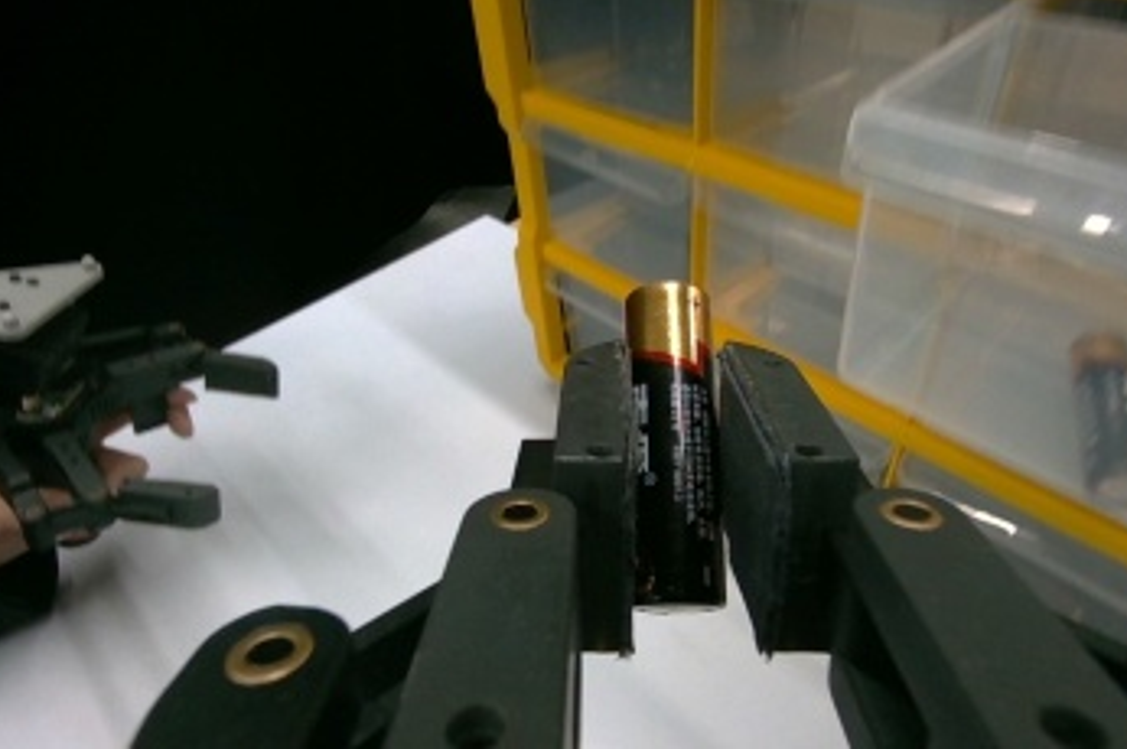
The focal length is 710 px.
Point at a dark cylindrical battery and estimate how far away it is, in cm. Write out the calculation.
Location: (679, 555)
Opposite edges: (669, 284), (681, 606)
Size in the image = sqrt((681 - 669)^2 + (606 - 284)^2) = 322 px
Physical size: about 4.1 cm
Distance from the camera = focal length * physical size / size in the image = 710 * 4.1 / 322 = 9.0 cm
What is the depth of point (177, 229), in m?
1.234
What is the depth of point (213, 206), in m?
1.262
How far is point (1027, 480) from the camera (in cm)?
28.0
